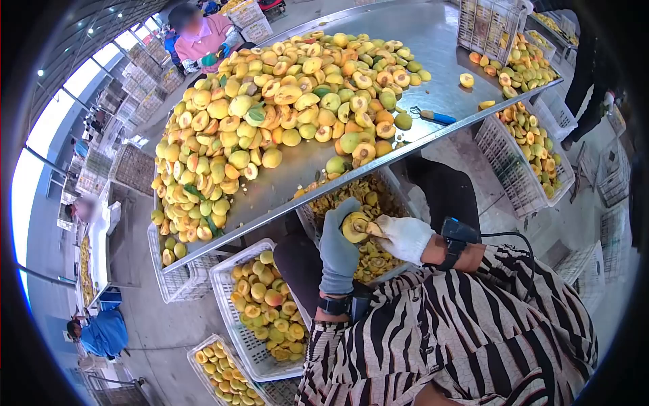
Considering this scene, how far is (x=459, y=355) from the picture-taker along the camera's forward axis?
0.505ft

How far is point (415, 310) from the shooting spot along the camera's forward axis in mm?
308

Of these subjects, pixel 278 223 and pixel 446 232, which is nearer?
pixel 446 232

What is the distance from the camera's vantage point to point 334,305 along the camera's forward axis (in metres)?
0.352

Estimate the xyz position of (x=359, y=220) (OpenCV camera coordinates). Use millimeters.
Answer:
(60, 40, 415)

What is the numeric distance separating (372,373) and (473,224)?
0.421 metres

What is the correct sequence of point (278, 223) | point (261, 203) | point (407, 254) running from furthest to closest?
point (278, 223)
point (261, 203)
point (407, 254)

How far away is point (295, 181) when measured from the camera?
0.618 m

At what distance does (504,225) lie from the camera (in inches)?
28.67

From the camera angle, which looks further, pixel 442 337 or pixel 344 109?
pixel 344 109

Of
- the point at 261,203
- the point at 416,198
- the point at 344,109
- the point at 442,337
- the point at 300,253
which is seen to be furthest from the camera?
the point at 416,198

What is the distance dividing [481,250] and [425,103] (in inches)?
20.04

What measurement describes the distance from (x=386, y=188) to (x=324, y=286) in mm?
520

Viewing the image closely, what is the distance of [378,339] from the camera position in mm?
259

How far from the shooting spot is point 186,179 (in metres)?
0.579

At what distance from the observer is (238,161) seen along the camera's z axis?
0.592 m

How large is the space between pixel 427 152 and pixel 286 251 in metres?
0.816

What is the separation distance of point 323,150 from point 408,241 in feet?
1.290

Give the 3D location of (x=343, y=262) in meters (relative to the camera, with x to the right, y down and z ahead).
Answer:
(0.027, 0.115, 0.370)

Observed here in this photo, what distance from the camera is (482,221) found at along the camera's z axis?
2.545ft

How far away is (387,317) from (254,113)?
573 millimetres

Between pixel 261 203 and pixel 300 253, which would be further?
pixel 261 203

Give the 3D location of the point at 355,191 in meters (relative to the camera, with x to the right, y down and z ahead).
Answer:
(0.106, -0.034, 0.833)
